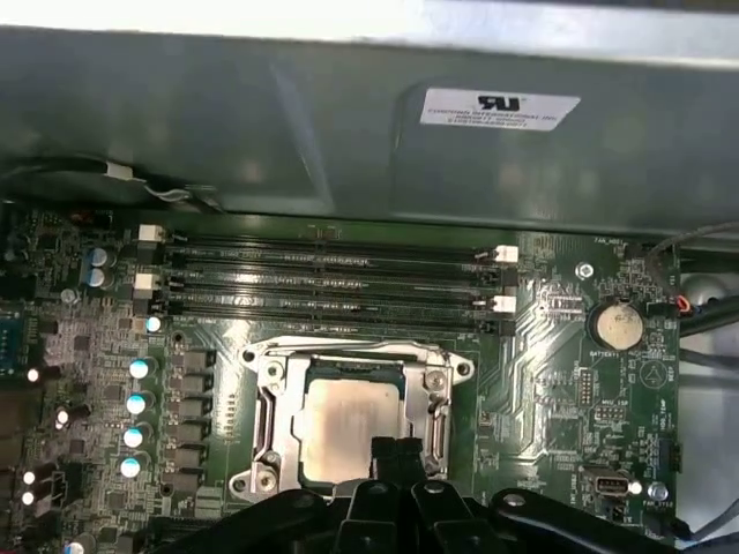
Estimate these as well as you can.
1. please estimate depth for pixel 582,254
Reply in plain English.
Seen from the camera, pixel 582,254 lies at a depth of 0.204 m.
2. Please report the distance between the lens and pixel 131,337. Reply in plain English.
Looking through the camera, pixel 131,337 is about 0.201 m away.
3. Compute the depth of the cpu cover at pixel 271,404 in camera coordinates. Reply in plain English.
Along the camera's viewing axis, the cpu cover at pixel 271,404 is 0.195 m out.
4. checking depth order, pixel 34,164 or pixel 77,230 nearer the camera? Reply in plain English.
Between pixel 34,164 and pixel 77,230, the one more in the foreground is pixel 34,164.
